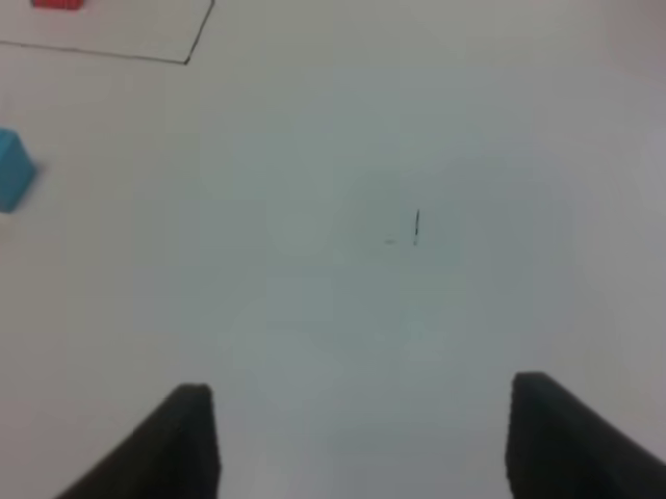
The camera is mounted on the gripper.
more distant of the spot at x=79, y=426 / the spot at x=216, y=165 - the spot at x=216, y=165
range to the spot at x=664, y=379 - 376 mm
sensor-to-spot at x=368, y=422 distance - 359 mm
nearest pick (the spot at x=512, y=77, the spot at x=548, y=202) - the spot at x=548, y=202
the spot at x=233, y=421 distance from viewpoint - 358 mm
range the spot at x=233, y=421 to the spot at x=216, y=165 - 198 mm
